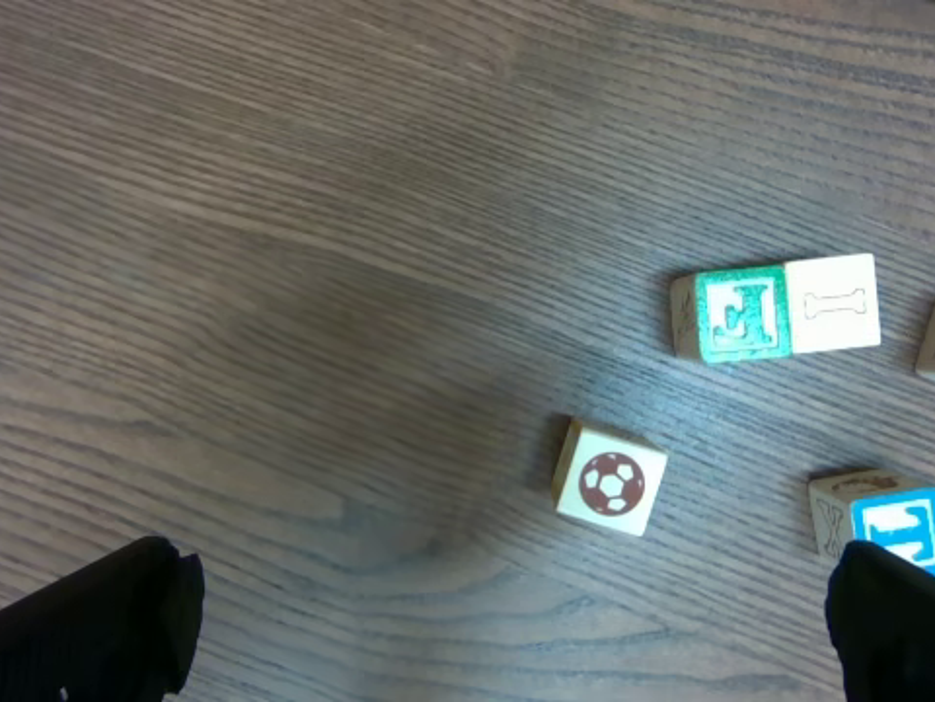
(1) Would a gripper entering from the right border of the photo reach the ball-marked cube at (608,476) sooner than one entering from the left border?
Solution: Yes
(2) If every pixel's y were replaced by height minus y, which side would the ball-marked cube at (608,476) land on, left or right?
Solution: Right
